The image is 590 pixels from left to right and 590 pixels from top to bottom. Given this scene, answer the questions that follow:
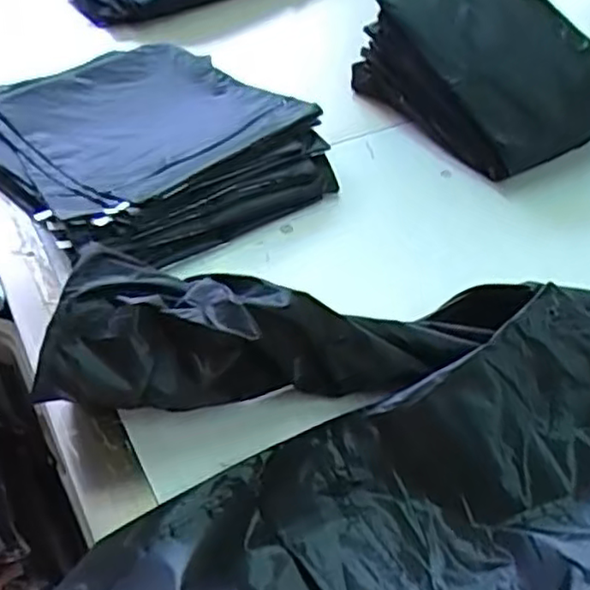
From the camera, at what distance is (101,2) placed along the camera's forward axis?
1.048 metres

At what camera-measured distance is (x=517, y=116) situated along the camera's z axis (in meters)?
0.778

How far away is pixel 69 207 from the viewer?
700mm

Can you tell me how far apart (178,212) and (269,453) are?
276 mm

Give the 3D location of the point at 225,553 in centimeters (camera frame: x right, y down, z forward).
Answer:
(-4.7, 17.5, 47.0)

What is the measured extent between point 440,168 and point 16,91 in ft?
1.745

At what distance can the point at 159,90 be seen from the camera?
886 mm

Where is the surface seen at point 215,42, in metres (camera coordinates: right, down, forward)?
(-0.124, -0.394, 1.059)

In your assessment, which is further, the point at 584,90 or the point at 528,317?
the point at 584,90

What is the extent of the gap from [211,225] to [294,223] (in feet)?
0.311

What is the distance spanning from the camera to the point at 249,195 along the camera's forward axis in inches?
28.72

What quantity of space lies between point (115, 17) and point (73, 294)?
69.9 cm

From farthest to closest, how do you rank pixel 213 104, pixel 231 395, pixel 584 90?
pixel 213 104
pixel 584 90
pixel 231 395

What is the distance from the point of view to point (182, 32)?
111.4 cm

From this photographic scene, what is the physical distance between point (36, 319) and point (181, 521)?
0.264 m

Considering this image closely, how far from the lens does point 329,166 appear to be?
0.778 meters

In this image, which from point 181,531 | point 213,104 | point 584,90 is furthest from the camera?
point 213,104

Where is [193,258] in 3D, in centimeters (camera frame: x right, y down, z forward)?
(-10.2, -3.7, 69.3)

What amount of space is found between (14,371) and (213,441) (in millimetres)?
737

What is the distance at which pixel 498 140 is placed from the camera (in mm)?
785

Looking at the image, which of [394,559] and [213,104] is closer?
[394,559]

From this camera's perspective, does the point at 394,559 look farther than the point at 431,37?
No

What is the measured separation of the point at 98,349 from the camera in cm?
51.2
